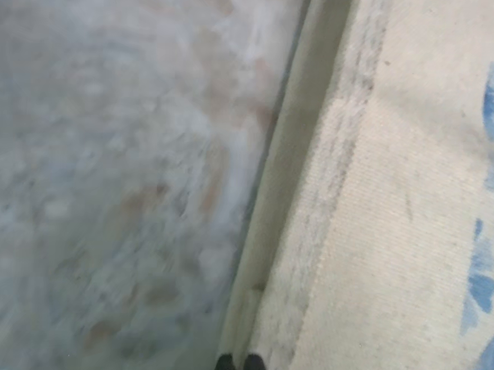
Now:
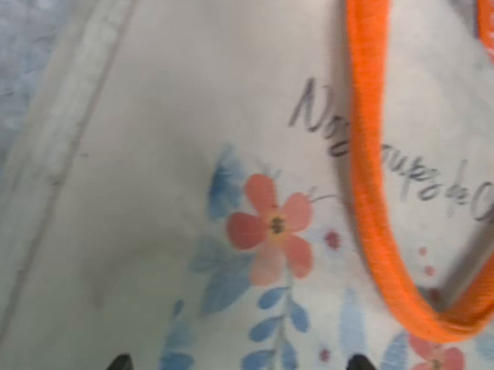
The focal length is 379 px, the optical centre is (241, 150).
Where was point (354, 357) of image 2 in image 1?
on the gripper
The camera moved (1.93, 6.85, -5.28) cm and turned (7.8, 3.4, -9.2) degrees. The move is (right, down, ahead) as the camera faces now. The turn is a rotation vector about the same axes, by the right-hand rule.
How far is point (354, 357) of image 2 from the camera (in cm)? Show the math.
Same point in image 1: it moves with the camera, so can't triangulate
Depth by eye ≈ 9.1 cm
